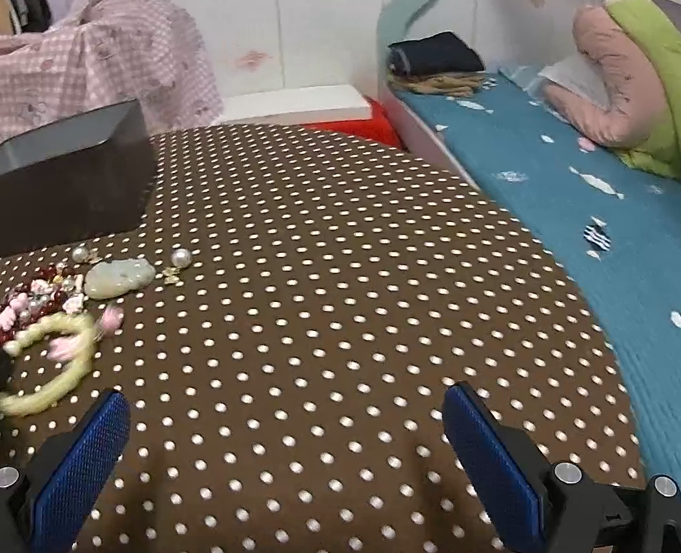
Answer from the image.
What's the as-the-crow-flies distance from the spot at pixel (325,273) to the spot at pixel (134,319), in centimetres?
10.6 centimetres
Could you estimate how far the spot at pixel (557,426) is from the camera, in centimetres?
14.6 centimetres
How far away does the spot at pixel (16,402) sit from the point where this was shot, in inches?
5.5 inches
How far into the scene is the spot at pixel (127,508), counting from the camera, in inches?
4.7 inches
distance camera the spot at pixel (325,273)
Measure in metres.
0.216 metres
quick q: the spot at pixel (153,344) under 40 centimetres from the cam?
yes
